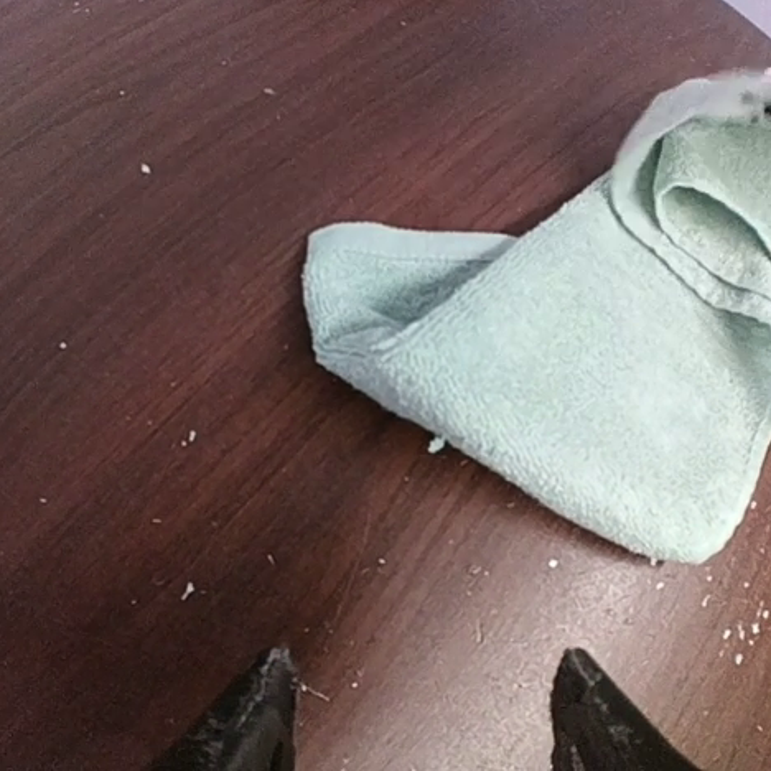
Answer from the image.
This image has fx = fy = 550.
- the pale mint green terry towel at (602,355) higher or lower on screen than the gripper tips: Higher.
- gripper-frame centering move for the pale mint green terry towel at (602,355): Right by 6 cm, up by 2 cm.
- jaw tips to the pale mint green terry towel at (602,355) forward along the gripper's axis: 11 cm.
